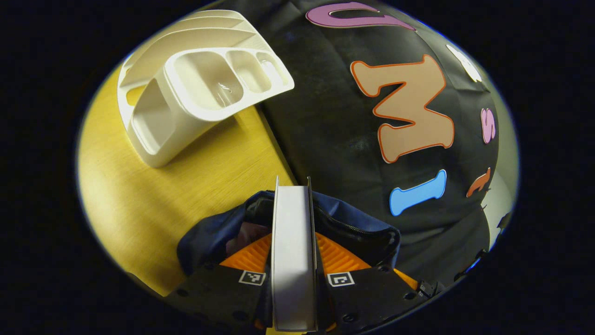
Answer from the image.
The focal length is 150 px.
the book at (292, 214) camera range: 12.5 centimeters
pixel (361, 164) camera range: 41.1 centimeters
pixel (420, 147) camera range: 32.5 centimeters
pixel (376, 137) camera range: 35.6 centimeters
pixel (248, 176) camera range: 34.9 centimeters
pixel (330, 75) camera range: 29.2 centimeters
